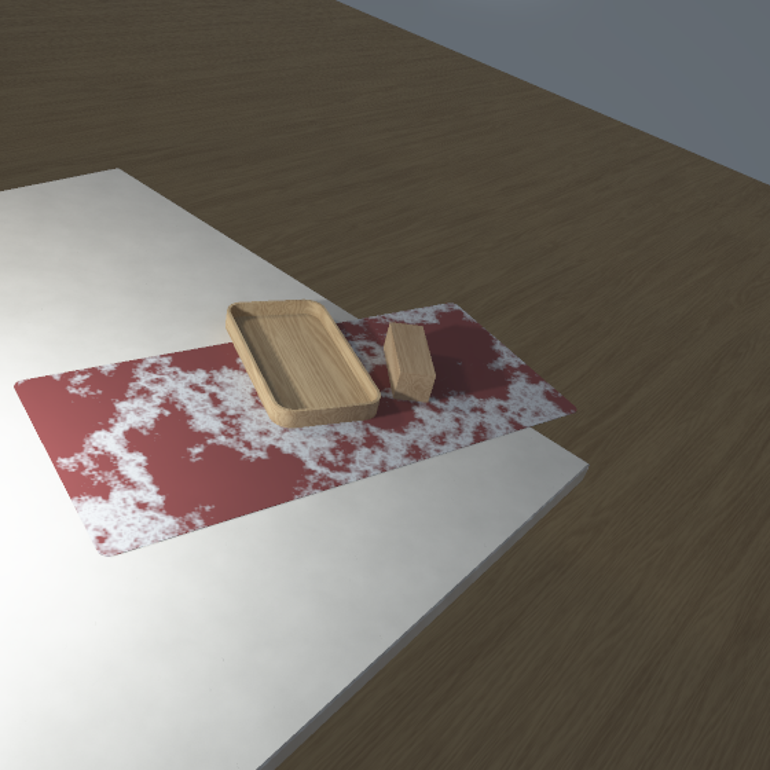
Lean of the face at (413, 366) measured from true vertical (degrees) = 89
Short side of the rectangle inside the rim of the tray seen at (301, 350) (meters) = 0.133
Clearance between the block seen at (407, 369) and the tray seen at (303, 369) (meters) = 0.030
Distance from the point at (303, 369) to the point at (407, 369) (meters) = 0.135
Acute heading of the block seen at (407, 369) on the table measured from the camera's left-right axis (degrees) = 84
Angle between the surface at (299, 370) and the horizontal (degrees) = 0
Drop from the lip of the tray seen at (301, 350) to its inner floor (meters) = 0.021
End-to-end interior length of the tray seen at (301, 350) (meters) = 0.230
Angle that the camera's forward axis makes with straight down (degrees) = 55
